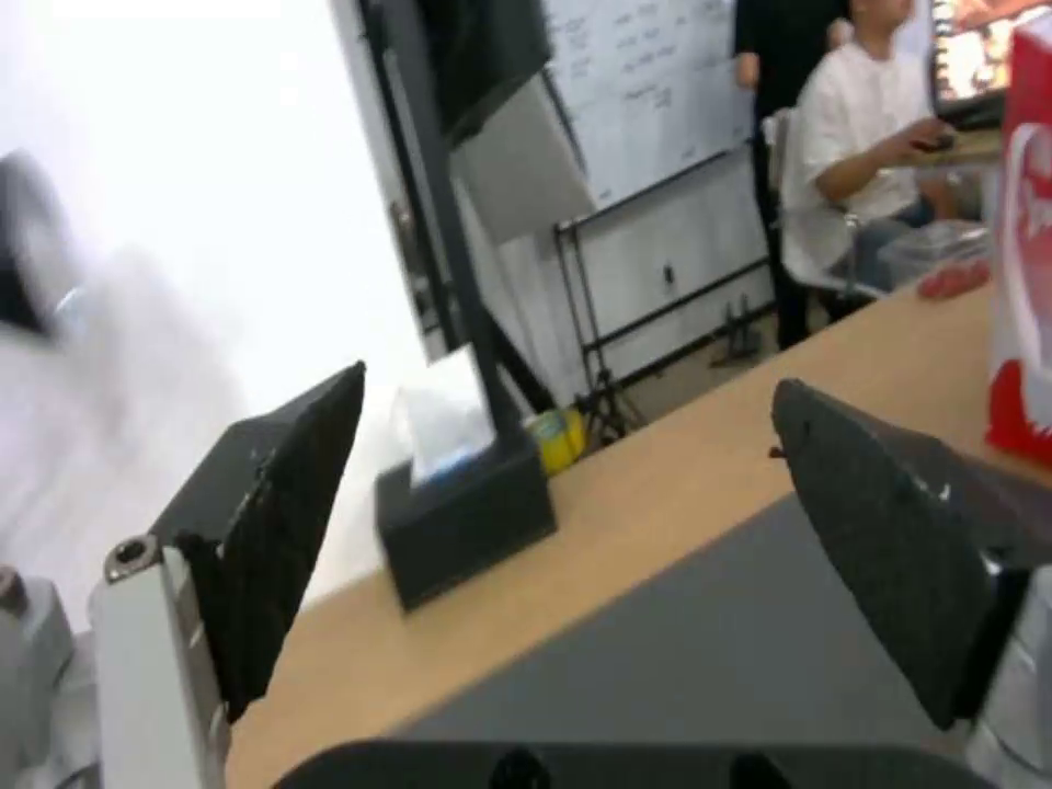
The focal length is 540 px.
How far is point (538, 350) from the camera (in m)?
3.085
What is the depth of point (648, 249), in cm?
315.7
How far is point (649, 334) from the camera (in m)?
3.205
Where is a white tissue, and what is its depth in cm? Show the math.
Location: (444, 418)
Opposite edges: (398, 426), (487, 402)
Size in the image = sqrt((487 - 398)^2 + (426 - 402)^2) = 92 px
Actual size ≈ 11.0 cm
Distance = focal length * actual size / size in the image = 540 * 11.0 / 92 = 64.6 cm
